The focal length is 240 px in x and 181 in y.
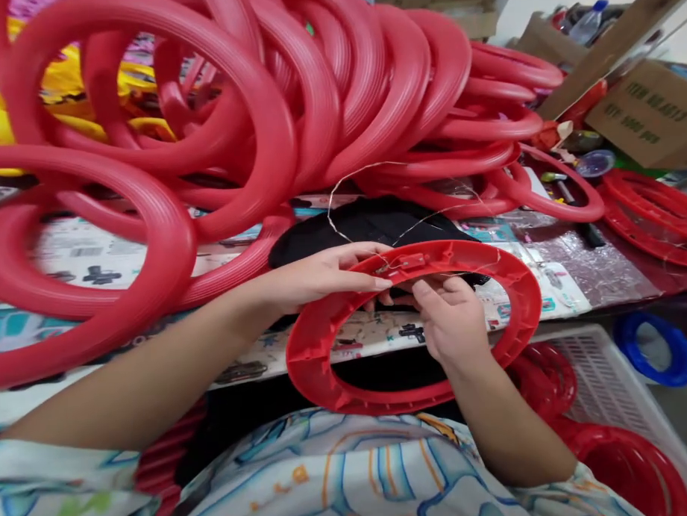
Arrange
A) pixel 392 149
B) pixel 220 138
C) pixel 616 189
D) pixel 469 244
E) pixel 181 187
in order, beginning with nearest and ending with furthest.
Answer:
pixel 469 244
pixel 392 149
pixel 220 138
pixel 181 187
pixel 616 189

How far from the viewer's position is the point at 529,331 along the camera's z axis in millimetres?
272

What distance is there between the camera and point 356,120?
273mm

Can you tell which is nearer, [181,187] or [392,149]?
[392,149]

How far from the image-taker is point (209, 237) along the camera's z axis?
31.0cm

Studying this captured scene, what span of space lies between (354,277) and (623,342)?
3.564 ft

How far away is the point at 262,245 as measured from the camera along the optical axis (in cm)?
32.1

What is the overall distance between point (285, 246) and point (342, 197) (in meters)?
0.147

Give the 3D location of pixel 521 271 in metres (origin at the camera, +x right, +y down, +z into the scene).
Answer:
(0.198, 0.020, 0.237)

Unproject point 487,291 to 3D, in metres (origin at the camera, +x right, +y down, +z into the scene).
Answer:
(0.204, 0.063, 0.311)

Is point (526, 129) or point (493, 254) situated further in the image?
point (526, 129)

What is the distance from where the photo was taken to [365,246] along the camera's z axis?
22.4 cm

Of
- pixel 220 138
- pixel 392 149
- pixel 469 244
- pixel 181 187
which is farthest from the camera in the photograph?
pixel 181 187

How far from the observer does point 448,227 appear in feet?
1.112

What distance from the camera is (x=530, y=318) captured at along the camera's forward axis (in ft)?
0.859

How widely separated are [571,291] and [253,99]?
0.516 m

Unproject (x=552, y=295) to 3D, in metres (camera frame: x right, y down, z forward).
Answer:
(0.313, 0.074, 0.310)

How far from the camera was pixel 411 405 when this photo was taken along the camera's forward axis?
285mm

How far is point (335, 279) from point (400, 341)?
0.155 metres

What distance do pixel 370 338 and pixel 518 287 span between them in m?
0.187

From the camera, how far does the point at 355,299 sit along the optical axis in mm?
221

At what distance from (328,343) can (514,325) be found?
229 millimetres
